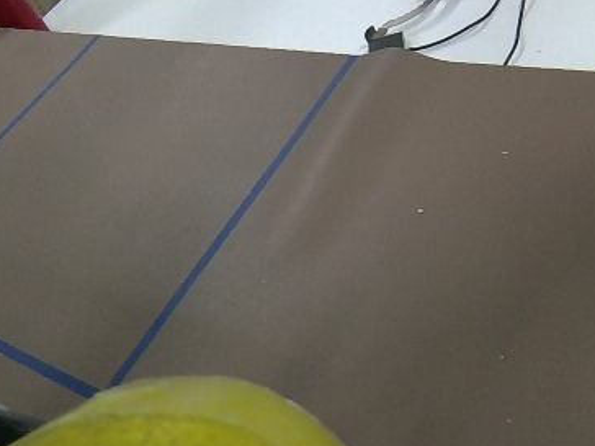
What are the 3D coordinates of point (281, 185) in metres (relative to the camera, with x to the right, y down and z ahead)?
(-0.013, -0.032, 0.657)

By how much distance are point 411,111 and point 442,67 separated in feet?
0.191

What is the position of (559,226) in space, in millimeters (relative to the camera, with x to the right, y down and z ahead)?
(181, 2, 520)

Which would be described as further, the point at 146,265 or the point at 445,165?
the point at 146,265

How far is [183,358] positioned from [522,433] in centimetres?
25.7

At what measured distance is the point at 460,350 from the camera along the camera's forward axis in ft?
1.594

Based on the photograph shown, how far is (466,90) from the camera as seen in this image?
2.127 ft

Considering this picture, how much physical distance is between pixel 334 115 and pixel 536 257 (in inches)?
10.02

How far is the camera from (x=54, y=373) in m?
0.612

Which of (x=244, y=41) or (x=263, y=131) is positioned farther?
(x=244, y=41)

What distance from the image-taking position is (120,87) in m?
0.874

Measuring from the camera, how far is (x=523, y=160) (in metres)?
0.571

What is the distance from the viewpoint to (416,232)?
56.5 centimetres

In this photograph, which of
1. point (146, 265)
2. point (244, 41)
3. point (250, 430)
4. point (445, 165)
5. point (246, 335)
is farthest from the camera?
point (244, 41)

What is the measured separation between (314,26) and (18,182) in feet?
1.402

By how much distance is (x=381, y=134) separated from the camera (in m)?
0.651

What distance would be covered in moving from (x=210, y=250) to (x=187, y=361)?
10.8cm

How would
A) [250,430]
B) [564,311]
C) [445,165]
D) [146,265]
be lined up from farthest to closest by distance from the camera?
1. [146,265]
2. [445,165]
3. [564,311]
4. [250,430]

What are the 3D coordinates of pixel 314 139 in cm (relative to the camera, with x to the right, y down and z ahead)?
(1.5, -7.5, 68.2)

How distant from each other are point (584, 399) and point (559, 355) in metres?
0.033

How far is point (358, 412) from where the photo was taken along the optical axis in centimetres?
48.4

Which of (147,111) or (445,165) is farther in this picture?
(147,111)

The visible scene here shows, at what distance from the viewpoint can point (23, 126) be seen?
0.901 m
